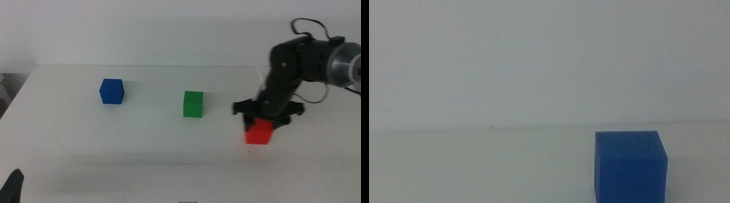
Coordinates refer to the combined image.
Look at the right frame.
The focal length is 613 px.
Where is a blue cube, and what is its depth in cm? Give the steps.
Pixel: (631, 171)
Edges: (594, 173), (666, 173)
Size in the image = 666 - 594 = 72 px
Physical size ≈ 5.4 cm
Distance from the camera = focal length · physical size / size in the image = 613 · 5.4 / 72 = 46.0 cm
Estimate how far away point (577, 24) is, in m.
0.60
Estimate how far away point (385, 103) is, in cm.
64.3
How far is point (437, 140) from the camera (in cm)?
64.2
